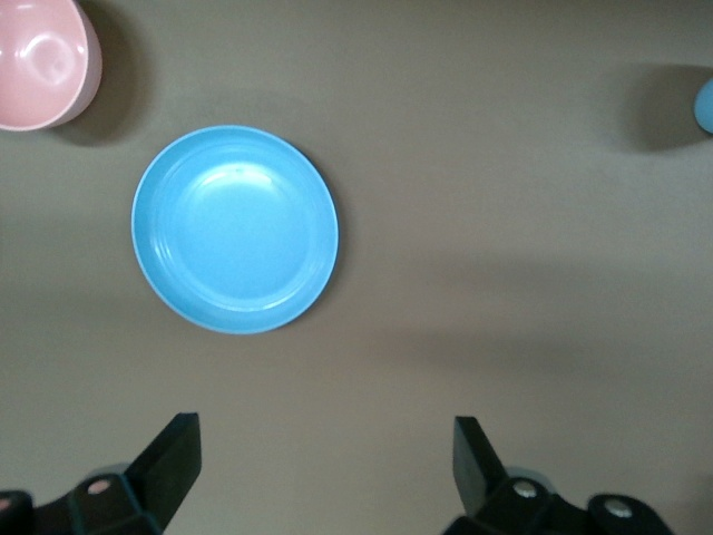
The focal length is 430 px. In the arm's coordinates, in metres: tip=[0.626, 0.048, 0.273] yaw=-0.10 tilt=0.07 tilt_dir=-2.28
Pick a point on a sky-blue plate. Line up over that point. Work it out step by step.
Sky-blue plate: pixel (236, 233)
Going straight down, the gripper lands at: (357, 280)
Gap right in the image ~ -0.119 m
Gap up in the image ~ 0.049 m
Image right, in the arm's axes = (cos(yaw), sin(yaw)) = (cos(-0.10), sin(-0.10)) = (0.995, -0.100)
Image up, in the arm's axes = (-sin(yaw), cos(yaw)) = (0.100, 0.995)
Move = gap right * image right + gap up * image up = -0.119 * (0.995, -0.100) + 0.049 * (0.100, 0.995) = (-0.114, 0.061) m
Target = tip + move = (0.626, 0.048) + (-0.114, 0.061) = (0.512, 0.109) m
Length of the move = sqrt((-0.114)**2 + 0.061**2) = 0.129 m
Lined up before moving (within 0.02 m)? 0.129 >= 0.02, so no
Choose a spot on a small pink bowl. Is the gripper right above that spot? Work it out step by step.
Small pink bowl: pixel (50, 55)
Going straight down, the gripper lands at: (357, 280)
Gap right in the image ~ -0.279 m
Gap up in the image ~ 0.215 m
Image right, in the arm's axes = (cos(yaw), sin(yaw)) = (cos(-0.10), sin(-0.10)) = (0.995, -0.100)
Image up, in the arm's axes = (-sin(yaw), cos(yaw)) = (0.100, 0.995)
Move = gap right * image right + gap up * image up = -0.279 * (0.995, -0.100) + 0.215 * (0.100, 0.995) = (-0.256, 0.242) m
Target = tip + move = (0.626, 0.048) + (-0.256, 0.242) = (0.370, 0.290) m
Length of the move = sqrt((-0.256)**2 + 0.242**2) = 0.352 m
Lined up (within 0.02 m)? 0.352 >= 0.02, so no
